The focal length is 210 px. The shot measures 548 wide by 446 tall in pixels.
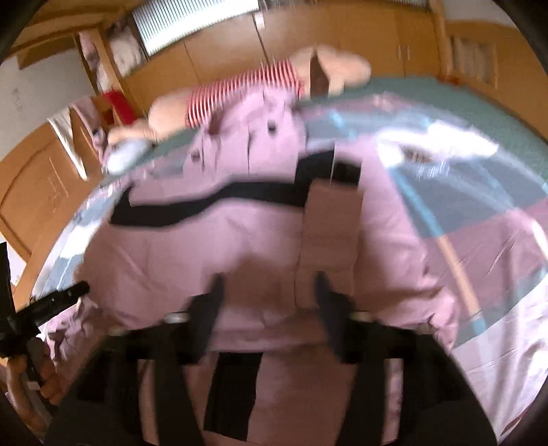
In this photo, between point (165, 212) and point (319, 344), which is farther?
point (165, 212)

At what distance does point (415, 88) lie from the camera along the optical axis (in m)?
0.593

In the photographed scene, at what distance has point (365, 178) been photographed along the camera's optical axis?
0.211 meters

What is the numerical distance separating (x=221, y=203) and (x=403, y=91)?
2.732 feet

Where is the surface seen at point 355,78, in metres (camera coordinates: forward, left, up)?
(0.648, -0.338, 0.584)

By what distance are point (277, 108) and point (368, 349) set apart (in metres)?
0.393

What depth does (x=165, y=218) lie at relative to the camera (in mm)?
211

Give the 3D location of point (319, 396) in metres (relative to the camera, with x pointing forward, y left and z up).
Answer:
(0.103, -0.032, -0.114)

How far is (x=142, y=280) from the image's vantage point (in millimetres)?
184

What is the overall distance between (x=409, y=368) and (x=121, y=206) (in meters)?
0.346

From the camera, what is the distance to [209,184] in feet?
0.731

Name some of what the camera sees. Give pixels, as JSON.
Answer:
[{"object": "red striped shirt", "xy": [237, 84]}]

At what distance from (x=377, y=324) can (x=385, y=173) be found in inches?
7.64

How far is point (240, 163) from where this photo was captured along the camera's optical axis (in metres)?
0.345

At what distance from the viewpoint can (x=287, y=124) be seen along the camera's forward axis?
0.341m

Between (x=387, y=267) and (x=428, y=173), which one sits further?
(x=428, y=173)

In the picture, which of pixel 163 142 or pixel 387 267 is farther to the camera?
pixel 163 142

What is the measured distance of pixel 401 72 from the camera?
30.41 inches
